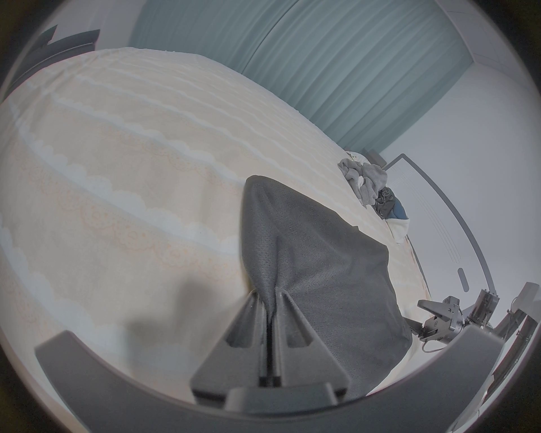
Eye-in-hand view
Q: Who is nearer to the camera, pixel (391, 218) or pixel (152, 209)?
A: Pixel (152, 209).
Q: How far are pixel (350, 257) and pixel (152, 209) from each other?
A: 8.3 inches.
Q: From the camera's point of view, which is nearer: pixel (237, 235) or pixel (317, 178)?
A: Pixel (237, 235).
Q: Guess how far pixel (350, 257) is from the lens.
A: 6.7 inches.
Q: Pixel (223, 260) is it farther from camera than pixel (313, 88)? (Y/N)
A: N.
Q: If I drew a straight line from pixel (237, 235) to pixel (391, 218), how long would it be?
A: 28.4 inches.
